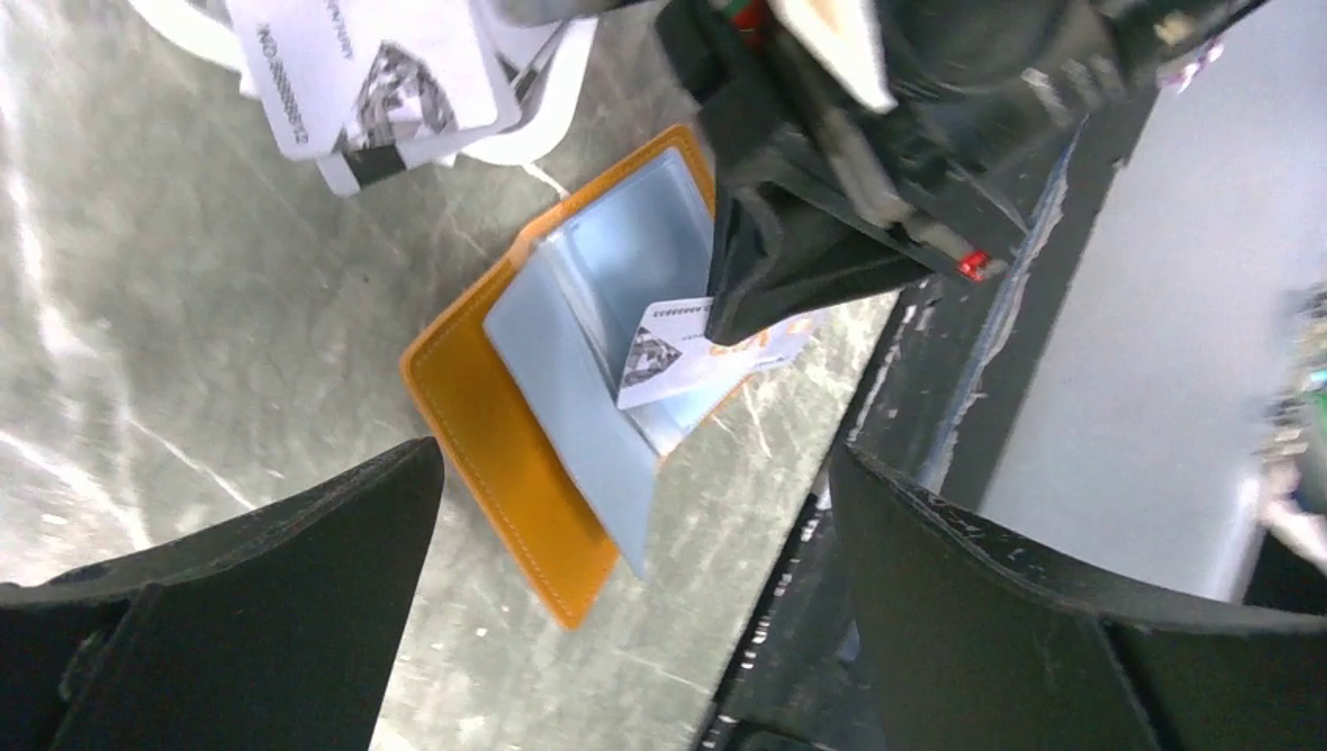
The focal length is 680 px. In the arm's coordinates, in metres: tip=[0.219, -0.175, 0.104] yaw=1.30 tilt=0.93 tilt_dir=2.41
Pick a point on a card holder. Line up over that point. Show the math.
Card holder: at (481, 445)
Where the gripper would land: (538, 423)
Gap right in the picture ~ -0.016 m
Gap up in the picture ~ -0.006 m
Picture right, in the arm's axes = (cos(yaw), sin(yaw)) = (cos(1.30), sin(1.30)) = (0.267, 0.964)
Picture up, in the arm's axes = (-sin(yaw), cos(yaw)) = (-0.964, 0.267)
Move = gap right * picture right + gap up * picture up = -0.016 * (0.267, 0.964) + (-0.006) * (-0.964, 0.267) = (0.002, -0.017) m
Target = tip + move = (0.219, -0.175) + (0.002, -0.017) = (0.221, -0.192) m
Length of the move = sqrt(0.002**2 + (-0.017)**2) = 0.017 m
Lined up to begin with (within 0.02 m)? 0.017 < 0.02, so yes
